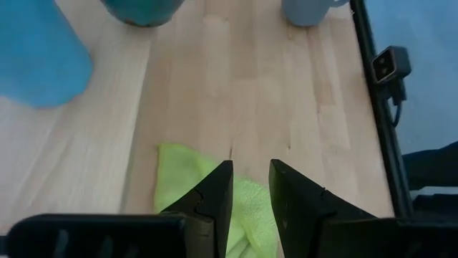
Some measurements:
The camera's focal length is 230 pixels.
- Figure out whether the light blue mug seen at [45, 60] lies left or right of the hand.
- Left.
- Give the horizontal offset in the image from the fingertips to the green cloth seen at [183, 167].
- 7.8 centimetres to the left.
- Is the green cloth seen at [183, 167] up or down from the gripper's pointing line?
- Down.
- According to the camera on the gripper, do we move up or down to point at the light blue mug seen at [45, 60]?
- Up.
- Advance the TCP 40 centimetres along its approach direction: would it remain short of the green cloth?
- No.
